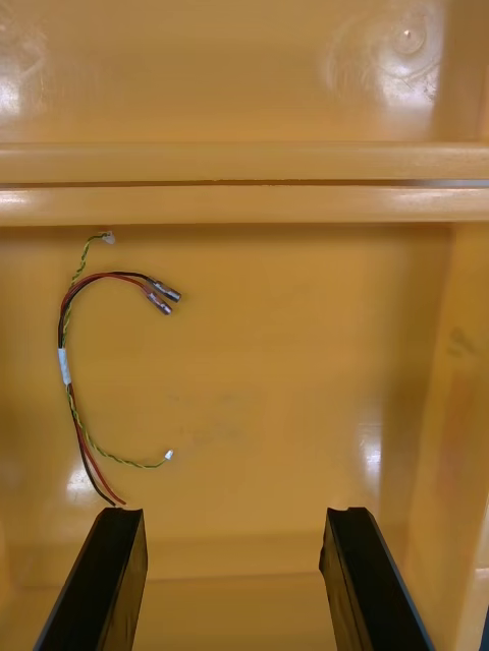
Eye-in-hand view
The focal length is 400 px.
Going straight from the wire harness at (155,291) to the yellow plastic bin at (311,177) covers 11.6 cm.
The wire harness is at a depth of 24.0 cm.
